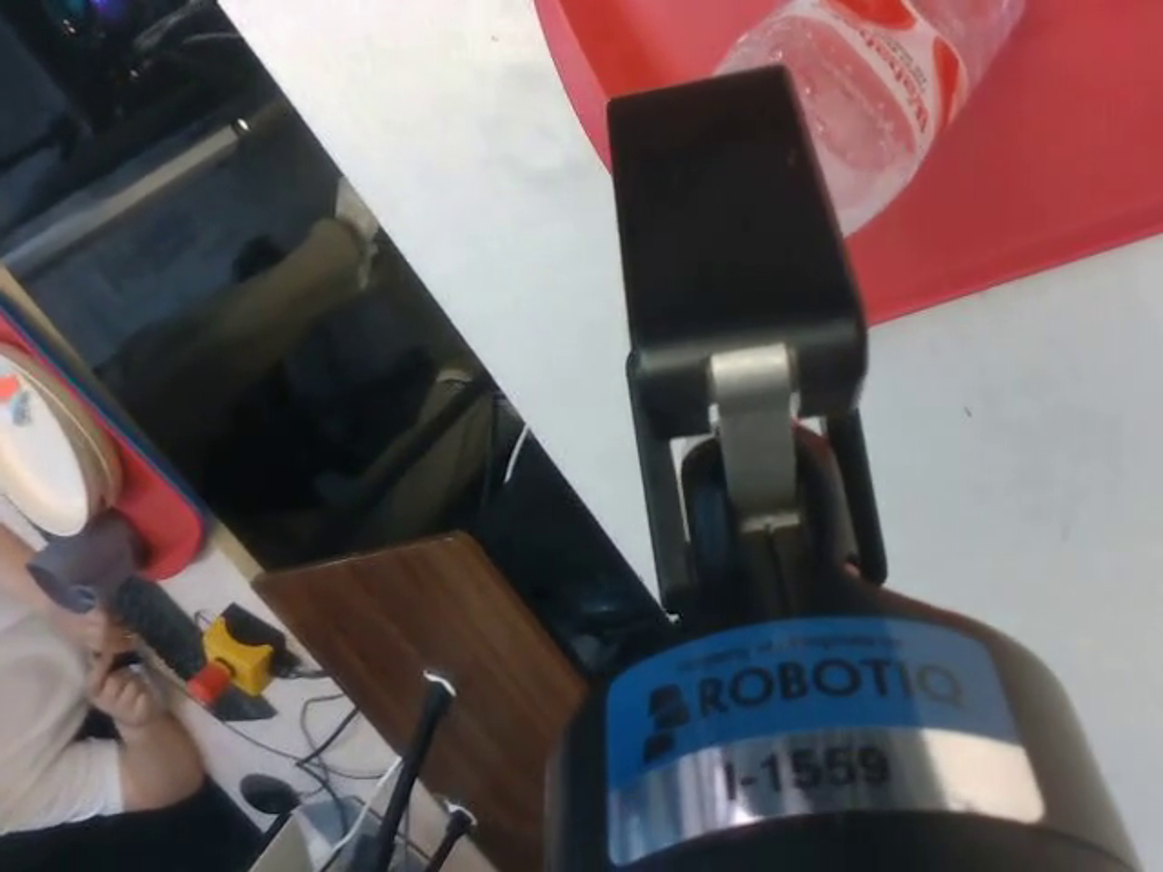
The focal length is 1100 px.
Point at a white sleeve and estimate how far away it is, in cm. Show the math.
Position in the image: (79, 785)
Edges: (56, 760), (67, 822)
Apparent size = sqrt((67 - 56)^2 + (822 - 760)^2) = 63 px
True size ≈ 10.1 cm
Distance = focal length * true size / apparent size = 1100 * 10.1 / 63 = 176.3 cm
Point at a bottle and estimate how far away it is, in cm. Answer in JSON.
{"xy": [885, 71], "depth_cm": 31.9}
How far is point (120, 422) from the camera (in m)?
1.165
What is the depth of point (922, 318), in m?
0.541
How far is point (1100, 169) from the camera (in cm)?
45.4
